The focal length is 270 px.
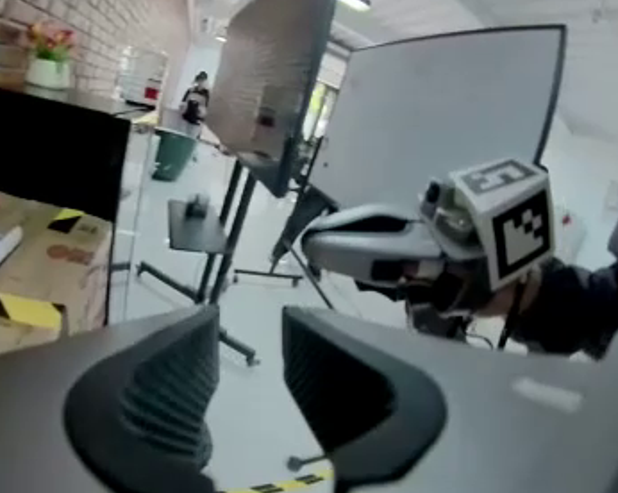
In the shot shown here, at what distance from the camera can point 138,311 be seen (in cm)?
122.1

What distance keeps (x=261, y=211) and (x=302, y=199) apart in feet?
5.34

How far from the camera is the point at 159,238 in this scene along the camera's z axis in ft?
6.08

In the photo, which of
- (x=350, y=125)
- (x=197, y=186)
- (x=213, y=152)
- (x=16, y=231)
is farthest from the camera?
(x=213, y=152)

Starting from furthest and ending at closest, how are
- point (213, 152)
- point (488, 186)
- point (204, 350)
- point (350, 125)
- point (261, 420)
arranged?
point (213, 152), point (350, 125), point (261, 420), point (488, 186), point (204, 350)

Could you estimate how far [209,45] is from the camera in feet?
11.03

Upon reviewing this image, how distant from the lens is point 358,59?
1306 mm

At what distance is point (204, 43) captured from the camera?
10.887ft

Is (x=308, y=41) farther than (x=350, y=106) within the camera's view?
No

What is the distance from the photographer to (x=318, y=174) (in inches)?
61.83

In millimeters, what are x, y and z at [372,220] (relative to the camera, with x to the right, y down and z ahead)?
(58, -23, 249)

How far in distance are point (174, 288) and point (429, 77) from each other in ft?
5.38

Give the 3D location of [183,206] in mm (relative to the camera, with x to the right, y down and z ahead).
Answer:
(-586, -174, 1157)

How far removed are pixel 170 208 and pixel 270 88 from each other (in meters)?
0.81

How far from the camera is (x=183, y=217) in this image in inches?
41.92

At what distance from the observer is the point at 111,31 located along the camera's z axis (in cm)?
78.2

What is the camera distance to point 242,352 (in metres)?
1.29

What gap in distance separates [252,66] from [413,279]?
0.72 m

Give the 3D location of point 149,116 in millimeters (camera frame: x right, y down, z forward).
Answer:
(-436, -348, 594)

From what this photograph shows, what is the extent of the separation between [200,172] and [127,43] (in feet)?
8.77

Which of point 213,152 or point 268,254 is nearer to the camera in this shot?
point 268,254

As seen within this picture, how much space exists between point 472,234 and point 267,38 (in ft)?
2.27

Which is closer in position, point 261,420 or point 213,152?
point 261,420
